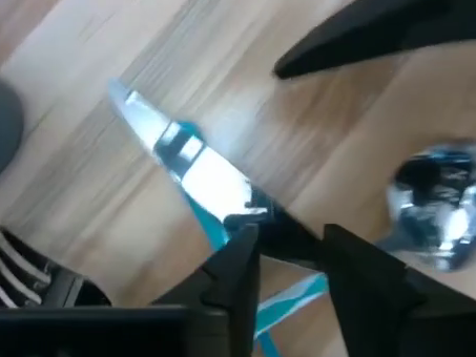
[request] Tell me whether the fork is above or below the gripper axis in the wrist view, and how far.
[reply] Down 0.020 m.
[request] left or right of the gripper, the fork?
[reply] Left.
